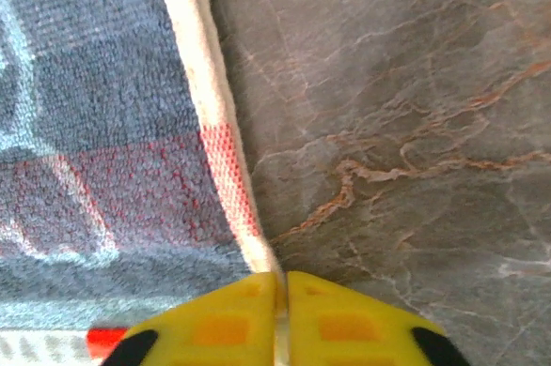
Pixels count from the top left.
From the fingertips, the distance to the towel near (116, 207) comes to 2 inches.
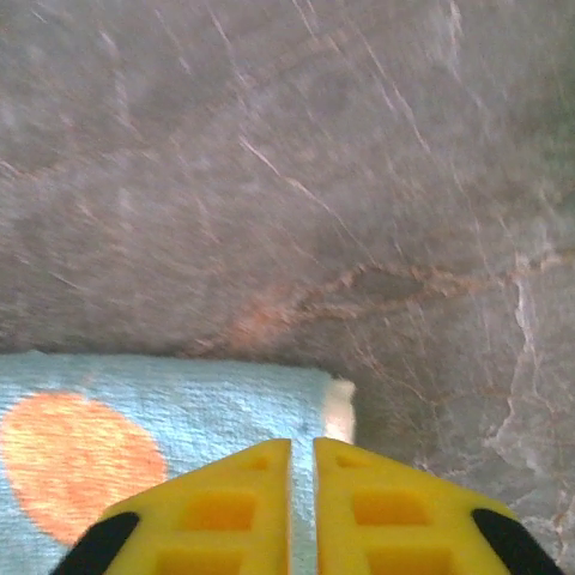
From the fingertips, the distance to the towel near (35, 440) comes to 3 inches.
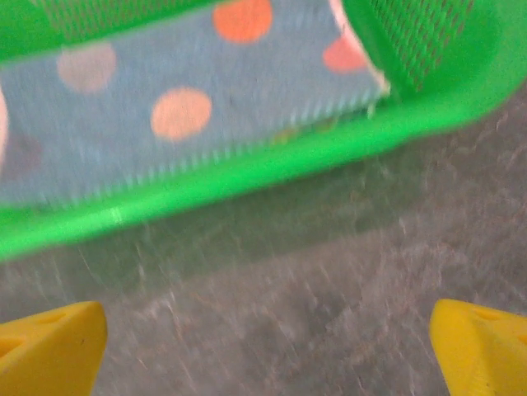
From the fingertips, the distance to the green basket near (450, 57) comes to 7 inches.
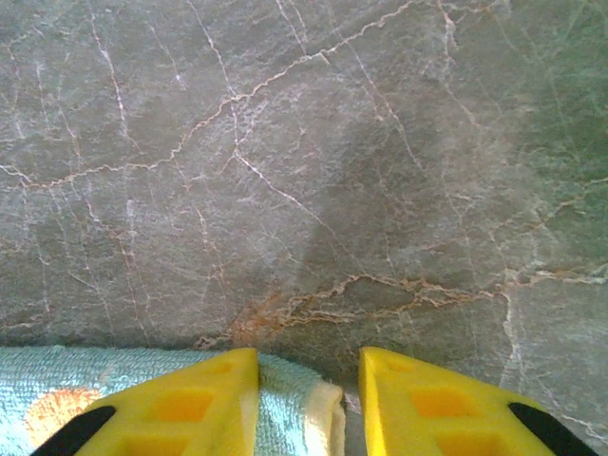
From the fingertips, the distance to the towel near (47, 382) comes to 3 inches.
